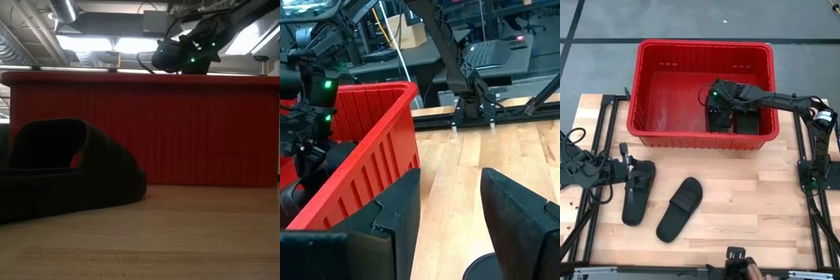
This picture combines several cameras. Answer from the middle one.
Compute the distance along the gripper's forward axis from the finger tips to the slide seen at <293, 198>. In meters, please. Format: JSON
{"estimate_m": 0.290}
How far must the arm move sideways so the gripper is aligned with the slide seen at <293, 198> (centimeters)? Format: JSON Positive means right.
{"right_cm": -23.8}
